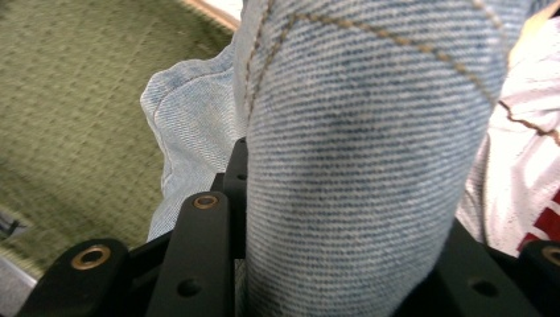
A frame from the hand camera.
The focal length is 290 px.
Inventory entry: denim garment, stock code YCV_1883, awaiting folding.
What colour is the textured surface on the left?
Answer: It is olive green.
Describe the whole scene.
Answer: A folded piece of light blue denim with tan stitching fills the middle of the view, in front of black gripper parts with brass-coloured fasteners. A green textured surface lies to the left. On the right is some pale pinkish fabric with a patch of red and white.
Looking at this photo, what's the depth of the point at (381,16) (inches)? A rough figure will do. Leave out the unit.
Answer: 2
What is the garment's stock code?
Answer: The stock code is YCV_1883.
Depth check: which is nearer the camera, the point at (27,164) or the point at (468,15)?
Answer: point at (468,15)
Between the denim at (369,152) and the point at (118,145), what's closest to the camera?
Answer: denim at (369,152)
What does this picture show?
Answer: A close-up of a piece of stitched fabric at a gripper with black fingers, with a textured surface and more cloth behind it.
